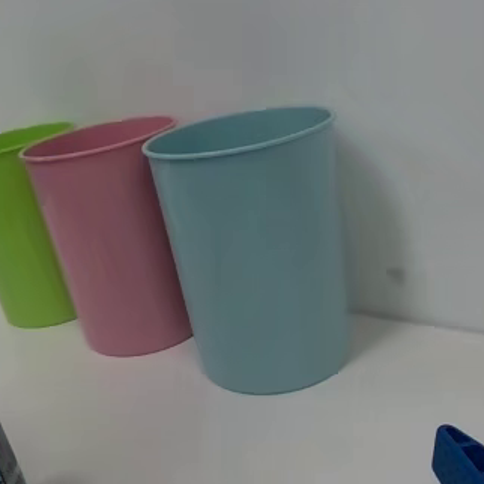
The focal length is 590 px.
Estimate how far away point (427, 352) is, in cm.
53.9
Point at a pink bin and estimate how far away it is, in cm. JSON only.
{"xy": [101, 206], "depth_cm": 55.6}
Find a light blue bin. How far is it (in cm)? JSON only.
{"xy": [254, 226], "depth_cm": 45.4}
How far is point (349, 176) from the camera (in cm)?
56.0
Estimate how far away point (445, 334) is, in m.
0.559
